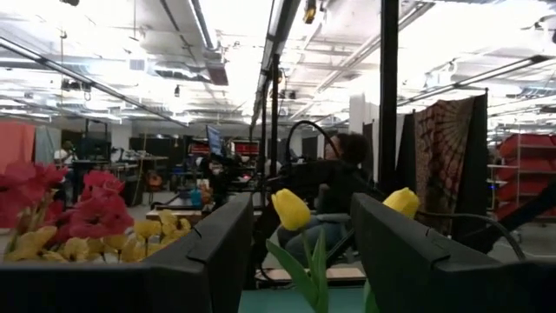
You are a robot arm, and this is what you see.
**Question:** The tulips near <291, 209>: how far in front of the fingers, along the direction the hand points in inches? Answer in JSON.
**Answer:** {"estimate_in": 6}

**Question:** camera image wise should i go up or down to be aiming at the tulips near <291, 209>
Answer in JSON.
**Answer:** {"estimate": "down"}

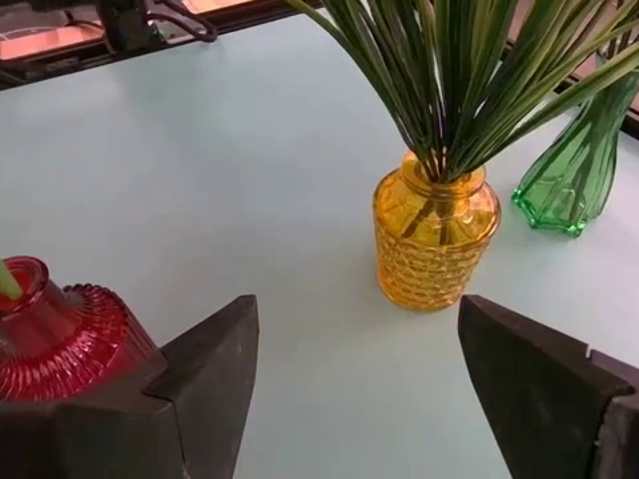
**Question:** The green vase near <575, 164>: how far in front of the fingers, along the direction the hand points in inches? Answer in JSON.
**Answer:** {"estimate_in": 8}

